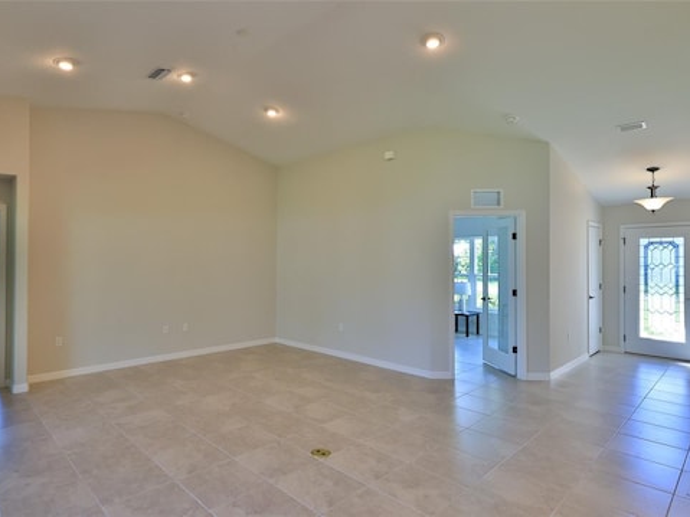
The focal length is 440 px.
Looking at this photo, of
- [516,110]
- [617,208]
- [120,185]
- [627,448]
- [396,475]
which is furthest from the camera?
[617,208]

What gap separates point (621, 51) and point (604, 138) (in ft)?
5.78

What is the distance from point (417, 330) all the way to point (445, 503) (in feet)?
10.5

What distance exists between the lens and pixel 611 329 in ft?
25.5

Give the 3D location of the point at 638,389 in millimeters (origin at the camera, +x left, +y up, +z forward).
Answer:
(-3408, -1530, 5446)

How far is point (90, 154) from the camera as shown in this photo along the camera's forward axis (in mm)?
5474

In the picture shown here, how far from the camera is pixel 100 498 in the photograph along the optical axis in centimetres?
265

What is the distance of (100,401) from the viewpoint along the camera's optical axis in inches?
175

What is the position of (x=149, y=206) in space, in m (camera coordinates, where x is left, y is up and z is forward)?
(2.77, 0.73, 6.03)

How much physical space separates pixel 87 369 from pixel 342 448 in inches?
151

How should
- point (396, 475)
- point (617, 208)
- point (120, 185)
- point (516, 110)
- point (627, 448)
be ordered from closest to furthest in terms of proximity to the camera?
point (396, 475) < point (627, 448) < point (516, 110) < point (120, 185) < point (617, 208)

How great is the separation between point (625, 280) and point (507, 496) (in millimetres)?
6041

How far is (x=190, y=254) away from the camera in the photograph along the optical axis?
6510mm

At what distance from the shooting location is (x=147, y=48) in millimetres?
3953

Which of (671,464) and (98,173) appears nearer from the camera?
(671,464)

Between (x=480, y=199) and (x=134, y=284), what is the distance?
476cm

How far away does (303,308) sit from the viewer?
7.33m

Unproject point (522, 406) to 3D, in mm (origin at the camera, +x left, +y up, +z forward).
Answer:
(-1795, -1516, 4671)

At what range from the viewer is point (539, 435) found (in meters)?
3.92

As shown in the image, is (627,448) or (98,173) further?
(98,173)

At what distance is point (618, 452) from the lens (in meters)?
3.62

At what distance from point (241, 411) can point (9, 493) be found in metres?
1.98

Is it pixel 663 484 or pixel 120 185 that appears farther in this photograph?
pixel 120 185
